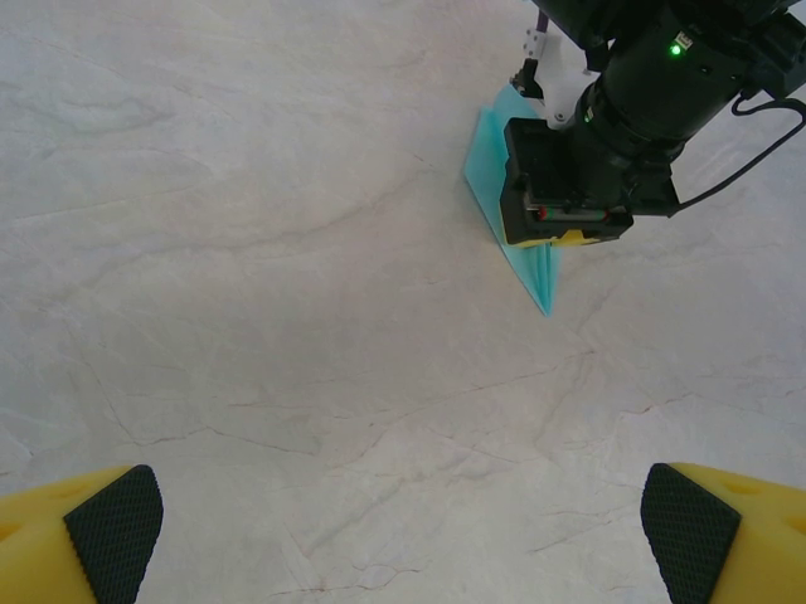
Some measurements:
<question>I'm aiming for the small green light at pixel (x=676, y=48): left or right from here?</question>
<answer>Right</answer>
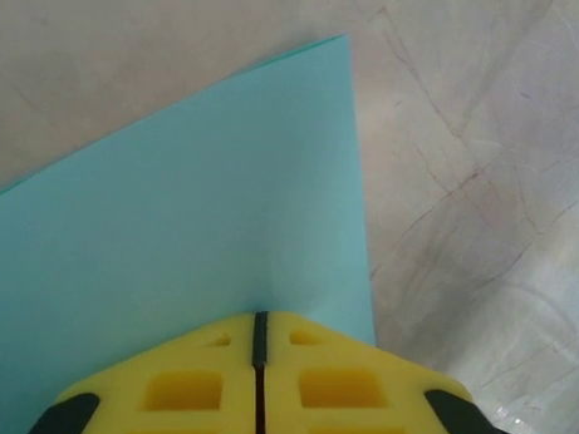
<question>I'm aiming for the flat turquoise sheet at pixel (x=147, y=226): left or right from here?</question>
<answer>Left</answer>
